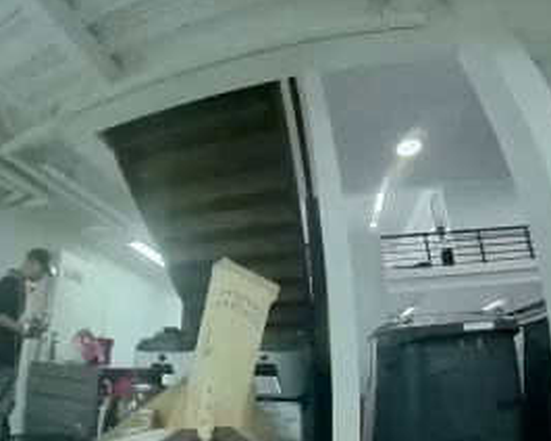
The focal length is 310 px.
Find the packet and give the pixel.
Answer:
[231, 325]

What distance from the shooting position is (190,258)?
2.721 m

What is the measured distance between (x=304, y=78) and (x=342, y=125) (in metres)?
3.958

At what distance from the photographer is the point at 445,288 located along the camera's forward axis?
22.076 ft

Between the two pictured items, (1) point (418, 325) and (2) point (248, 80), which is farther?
(2) point (248, 80)

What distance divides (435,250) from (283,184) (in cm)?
652.8

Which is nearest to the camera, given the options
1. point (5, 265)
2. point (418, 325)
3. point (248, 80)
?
point (418, 325)

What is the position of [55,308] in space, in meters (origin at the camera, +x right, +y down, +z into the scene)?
(-2.356, 0.904, 2.781)

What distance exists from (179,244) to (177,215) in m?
0.314

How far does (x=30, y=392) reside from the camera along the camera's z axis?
45.66 inches

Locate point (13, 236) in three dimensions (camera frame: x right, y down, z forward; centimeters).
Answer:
(-261.5, 7.0, 252.6)

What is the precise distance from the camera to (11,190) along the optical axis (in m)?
2.309

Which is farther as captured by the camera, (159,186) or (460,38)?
(159,186)

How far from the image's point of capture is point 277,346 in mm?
1965

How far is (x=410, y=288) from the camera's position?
22.753 feet

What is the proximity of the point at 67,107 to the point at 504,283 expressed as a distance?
8.138 metres

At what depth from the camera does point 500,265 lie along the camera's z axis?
258.61 inches

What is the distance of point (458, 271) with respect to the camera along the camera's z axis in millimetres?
6725
